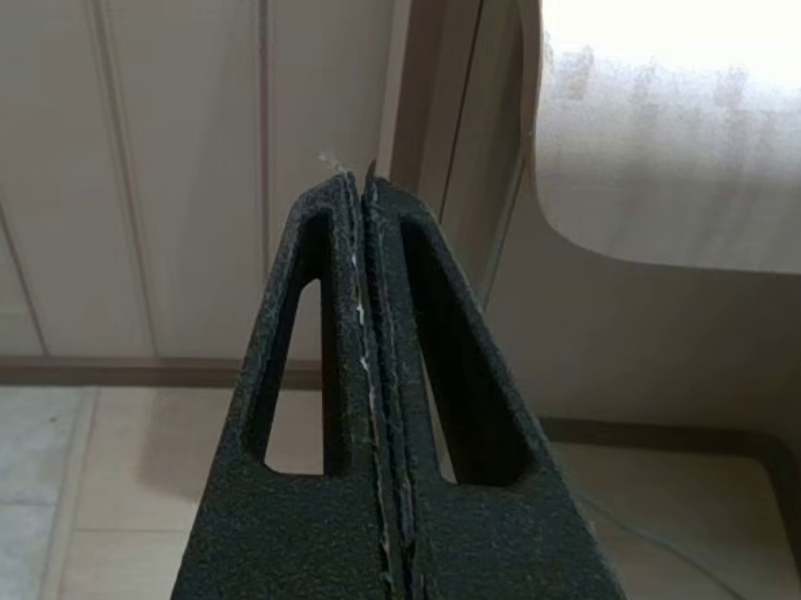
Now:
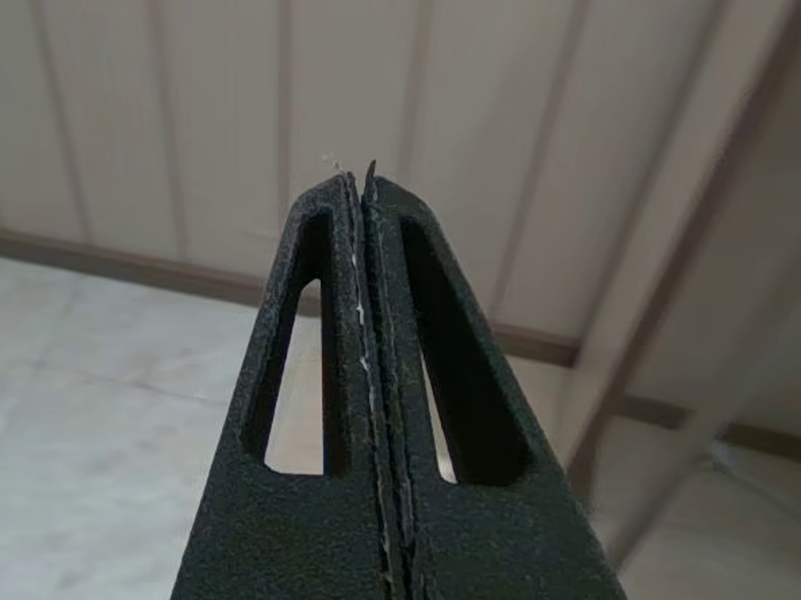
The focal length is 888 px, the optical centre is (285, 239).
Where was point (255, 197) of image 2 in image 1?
out of view
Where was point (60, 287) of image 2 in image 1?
out of view
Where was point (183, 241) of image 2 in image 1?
out of view
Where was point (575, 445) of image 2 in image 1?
hidden
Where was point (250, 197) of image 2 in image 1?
out of view
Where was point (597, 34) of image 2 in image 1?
[288, 68]
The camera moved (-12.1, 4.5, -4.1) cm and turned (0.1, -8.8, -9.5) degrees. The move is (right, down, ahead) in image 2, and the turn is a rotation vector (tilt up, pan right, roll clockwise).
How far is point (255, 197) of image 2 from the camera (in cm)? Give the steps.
In image 1: out of view, so can't triangulate
Estimated depth ≈ 91.2 cm
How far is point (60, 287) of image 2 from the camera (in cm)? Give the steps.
In image 1: out of view, so can't triangulate
Estimated depth ≈ 103.6 cm
